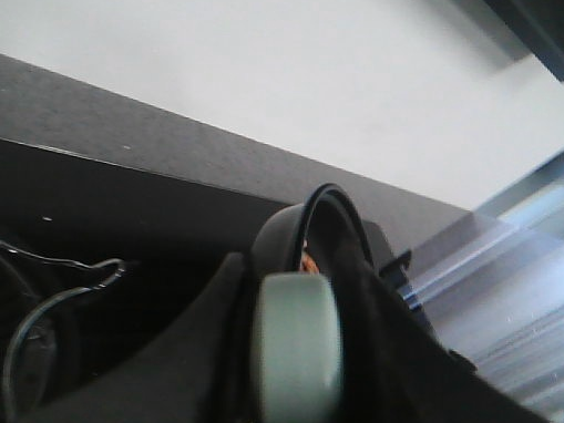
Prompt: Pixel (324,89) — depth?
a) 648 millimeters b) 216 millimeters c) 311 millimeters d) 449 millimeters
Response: a

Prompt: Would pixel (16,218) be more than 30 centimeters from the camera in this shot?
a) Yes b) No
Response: a

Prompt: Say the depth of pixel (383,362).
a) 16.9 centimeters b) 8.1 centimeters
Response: b

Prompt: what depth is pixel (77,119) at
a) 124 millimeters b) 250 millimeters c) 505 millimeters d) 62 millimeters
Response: c

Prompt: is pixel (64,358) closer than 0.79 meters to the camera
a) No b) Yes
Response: b

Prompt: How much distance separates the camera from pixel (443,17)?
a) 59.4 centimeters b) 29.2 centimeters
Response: a

